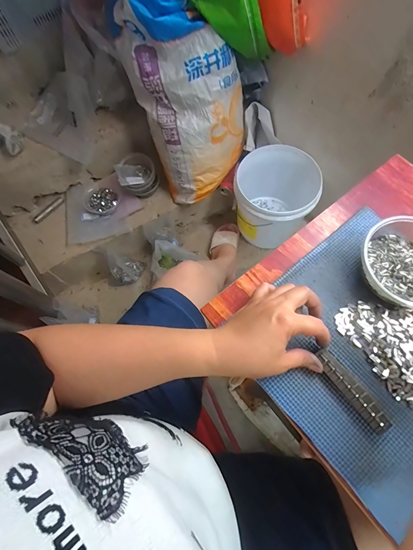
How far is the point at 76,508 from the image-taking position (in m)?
0.177

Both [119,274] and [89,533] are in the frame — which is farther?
[119,274]

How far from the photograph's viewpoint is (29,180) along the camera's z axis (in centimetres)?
95.5

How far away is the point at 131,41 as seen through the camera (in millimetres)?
682

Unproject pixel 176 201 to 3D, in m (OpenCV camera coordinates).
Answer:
(-0.106, -0.259, 1.001)

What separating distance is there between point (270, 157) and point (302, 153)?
112mm

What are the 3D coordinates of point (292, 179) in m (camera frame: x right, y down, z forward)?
(0.327, -0.364, 1.083)

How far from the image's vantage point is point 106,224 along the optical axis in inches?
39.35

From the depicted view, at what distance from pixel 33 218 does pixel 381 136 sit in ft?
3.608

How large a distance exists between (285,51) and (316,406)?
871 mm

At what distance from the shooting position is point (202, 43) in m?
0.690

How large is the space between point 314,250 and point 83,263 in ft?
2.806

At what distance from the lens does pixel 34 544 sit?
158mm

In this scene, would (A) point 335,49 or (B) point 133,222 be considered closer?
(A) point 335,49

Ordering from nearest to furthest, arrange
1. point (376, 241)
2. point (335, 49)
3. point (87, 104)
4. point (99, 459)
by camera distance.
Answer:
point (99, 459) → point (376, 241) → point (335, 49) → point (87, 104)

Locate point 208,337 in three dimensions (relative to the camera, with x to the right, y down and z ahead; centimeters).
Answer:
(0.2, 6.7, 30.2)

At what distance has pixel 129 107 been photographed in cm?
98.9

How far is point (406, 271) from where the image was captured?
1.118 feet

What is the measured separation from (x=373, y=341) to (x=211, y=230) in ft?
2.811

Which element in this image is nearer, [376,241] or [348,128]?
[376,241]

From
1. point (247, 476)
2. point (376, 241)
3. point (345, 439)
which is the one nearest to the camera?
point (345, 439)

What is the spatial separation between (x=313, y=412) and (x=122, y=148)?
3.342ft

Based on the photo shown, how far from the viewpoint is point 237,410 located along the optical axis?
0.992 meters
